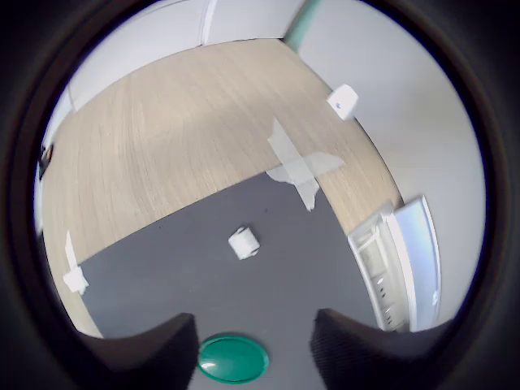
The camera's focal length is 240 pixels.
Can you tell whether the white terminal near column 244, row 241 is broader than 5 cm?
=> Nope.
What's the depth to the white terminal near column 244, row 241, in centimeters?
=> 23.8 cm or so.
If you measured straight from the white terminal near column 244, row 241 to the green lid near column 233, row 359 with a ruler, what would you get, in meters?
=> The distance is about 0.151 m.
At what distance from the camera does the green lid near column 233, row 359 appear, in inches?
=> Maybe 7.8 in.
